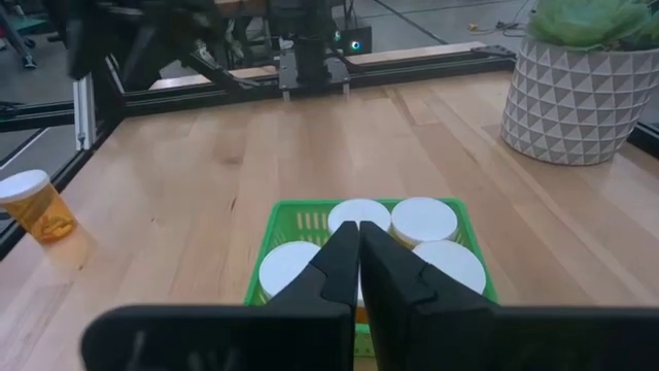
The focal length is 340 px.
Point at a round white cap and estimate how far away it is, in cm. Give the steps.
Position in the image: (289, 258)
Edge pixels: (262, 285), (305, 242)
Size in pixels = sqrt((305 - 262)**2 + (285 - 242)**2) = 61 px
Actual size ~ 3.9 cm
Depth = focal length * actual size / size in pixels = 340 * 3.9 / 61 = 21.7 cm
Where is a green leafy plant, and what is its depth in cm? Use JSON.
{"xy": [612, 25], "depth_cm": 29.8}
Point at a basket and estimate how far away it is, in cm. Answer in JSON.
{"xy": [299, 216], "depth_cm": 28.0}
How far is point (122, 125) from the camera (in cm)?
56.4
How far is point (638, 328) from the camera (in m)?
0.033
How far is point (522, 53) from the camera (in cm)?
37.0
